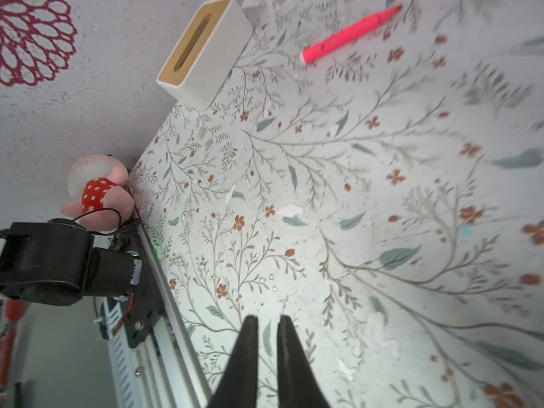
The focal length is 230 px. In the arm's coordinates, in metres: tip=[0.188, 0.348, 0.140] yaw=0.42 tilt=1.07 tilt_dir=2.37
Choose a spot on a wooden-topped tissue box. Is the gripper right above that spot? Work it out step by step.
Wooden-topped tissue box: pixel (205, 52)
Spot straight below the gripper: (350, 326)
Error right in the image ≈ -0.150 m
Error up in the image ≈ 0.379 m
Image right, in the arm's axes = (cos(yaw), sin(yaw)) = (cos(0.42), sin(0.42)) = (0.913, 0.408)
Image up, in the arm's axes = (-sin(yaw), cos(yaw)) = (-0.408, 0.913)
Move = error right · image right + error up · image up = -0.150 · (0.913, 0.408) + 0.379 · (-0.408, 0.913) = (-0.292, 0.285) m
Goal = tip + move = (0.188, 0.348) + (-0.292, 0.285) = (-0.104, 0.633) m
Distance to move = √((-0.292)² + 0.285²) = 0.408 m
Lined up (within 0.02 m)? 0.408 ≥ 0.02, so no
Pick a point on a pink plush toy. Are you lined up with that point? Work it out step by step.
Pink plush toy: pixel (99, 194)
Spot straight below the gripper: (350, 326)
Error right in the image ≈ -0.389 m
Error up in the image ≈ 0.201 m
Image right, in the arm's axes = (cos(yaw), sin(yaw)) = (cos(0.42), sin(0.42)) = (0.913, 0.408)
Image up, in the arm's axes = (-sin(yaw), cos(yaw)) = (-0.408, 0.913)
Move = error right · image right + error up · image up = -0.389 · (0.913, 0.408) + 0.201 · (-0.408, 0.913) = (-0.437, 0.025) m
Goal = tip + move = (0.188, 0.348) + (-0.437, 0.025) = (-0.249, 0.373) m
Distance to move = √((-0.437)² + 0.025²) = 0.438 m
Lined up (within 0.02 m)? 0.438 ≥ 0.02, so no
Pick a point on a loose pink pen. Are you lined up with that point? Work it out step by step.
Loose pink pen: pixel (350, 34)
Spot straight below the gripper: (350, 326)
Error right in the image ≈ 0.058 m
Error up in the image ≈ 0.297 m
Image right, in the arm's axes = (cos(yaw), sin(yaw)) = (cos(0.42), sin(0.42)) = (0.913, 0.408)
Image up, in the arm's axes = (-sin(yaw), cos(yaw)) = (-0.408, 0.913)
Move = error right · image right + error up · image up = 0.058 · (0.913, 0.408) + 0.297 · (-0.408, 0.913) = (-0.068, 0.295) m
Goal = tip + move = (0.188, 0.348) + (-0.068, 0.295) = (0.120, 0.643) m
Distance to move = √((-0.068)² + 0.295²) = 0.303 m
Lined up (within 0.02 m)? 0.303 ≥ 0.02, so no
